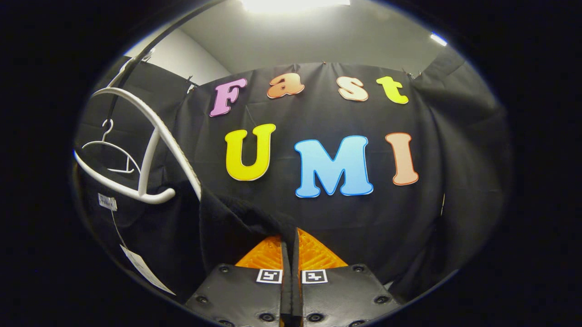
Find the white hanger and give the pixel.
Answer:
[149, 149]

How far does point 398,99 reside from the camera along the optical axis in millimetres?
619

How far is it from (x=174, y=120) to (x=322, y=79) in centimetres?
107.8

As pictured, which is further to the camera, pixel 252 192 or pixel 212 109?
pixel 212 109

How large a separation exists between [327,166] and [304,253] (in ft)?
1.805

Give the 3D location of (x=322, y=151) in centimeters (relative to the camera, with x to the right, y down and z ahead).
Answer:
(13.8, -5.8, 63.2)

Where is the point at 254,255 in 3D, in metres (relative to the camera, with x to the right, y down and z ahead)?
(-0.027, 0.075, 0.084)

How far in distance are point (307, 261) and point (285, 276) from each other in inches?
0.86

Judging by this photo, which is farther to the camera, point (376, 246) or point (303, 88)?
point (303, 88)

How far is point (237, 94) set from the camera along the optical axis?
0.821 metres

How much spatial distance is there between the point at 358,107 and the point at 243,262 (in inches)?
31.79

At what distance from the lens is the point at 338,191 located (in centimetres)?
58.3

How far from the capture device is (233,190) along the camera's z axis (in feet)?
2.150

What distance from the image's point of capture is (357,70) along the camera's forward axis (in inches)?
28.46

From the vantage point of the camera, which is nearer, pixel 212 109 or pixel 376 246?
pixel 376 246

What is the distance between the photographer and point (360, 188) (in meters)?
0.567

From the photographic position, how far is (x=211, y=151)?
73.5 centimetres

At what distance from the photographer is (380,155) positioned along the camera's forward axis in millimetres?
580
